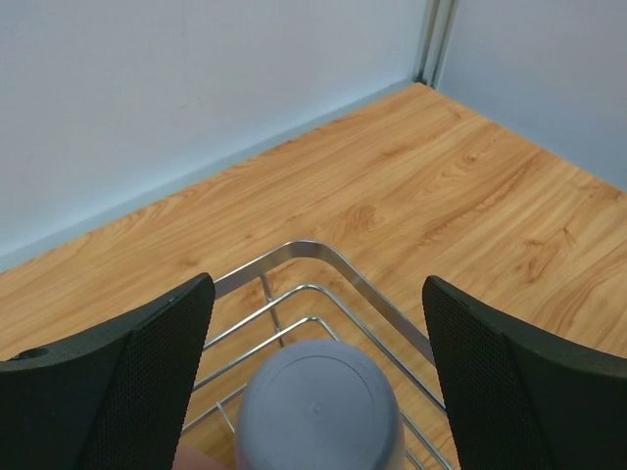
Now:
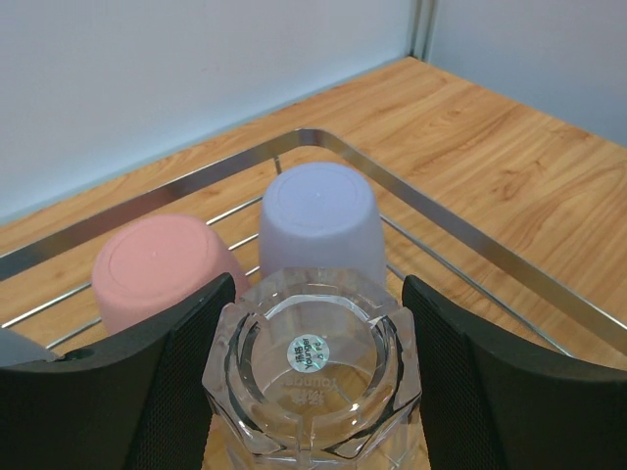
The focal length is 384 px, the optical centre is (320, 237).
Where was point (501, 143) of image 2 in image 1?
[523, 202]
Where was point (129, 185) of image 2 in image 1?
[92, 249]
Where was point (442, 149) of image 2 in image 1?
[457, 209]
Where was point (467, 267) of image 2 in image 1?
hidden
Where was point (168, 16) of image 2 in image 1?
[138, 49]
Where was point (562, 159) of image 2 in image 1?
[593, 226]
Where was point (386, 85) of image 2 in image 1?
[393, 119]
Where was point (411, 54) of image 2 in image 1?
[420, 77]
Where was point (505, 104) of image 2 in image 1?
[526, 149]
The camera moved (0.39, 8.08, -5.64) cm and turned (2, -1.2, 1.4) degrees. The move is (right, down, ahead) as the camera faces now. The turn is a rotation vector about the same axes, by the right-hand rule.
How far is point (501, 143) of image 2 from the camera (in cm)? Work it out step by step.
Match in image 1: (523, 202)
Lens distortion: small
With the camera's turn undone = (523, 202) rotated by (-2, 1.2, -1.4) degrees = (532, 210)
Shift in y = 210 - 143 = 67 px
Pixels from centre = 210 - 237 = -27 px
Depth = (focal length * move down - pixels from centre * move ahead) / shift = (384 * 8.08 - (-27) * (-5.64)) / 67 = (3102.72 - 152.28) / 67 = 2950.44 / 67 = 44.0 cm
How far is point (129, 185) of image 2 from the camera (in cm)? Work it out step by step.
Match in image 1: (92, 249)
Lens distortion: small
With the camera's turn undone = (92, 249) rotated by (-2, 1.2, -1.4) degrees = (103, 268)
Shift in y = 268 - 185 = 83 px
Pixels from centre = 268 - 237 = 31 px
Depth = (focal length * move down - pixels from centre * move ahead) / shift = (384 * 8.08 - 31 * (-5.64)) / 83 = (3102.72 - (-174.84)) / 83 = 3277.56 / 83 = 39.5 cm
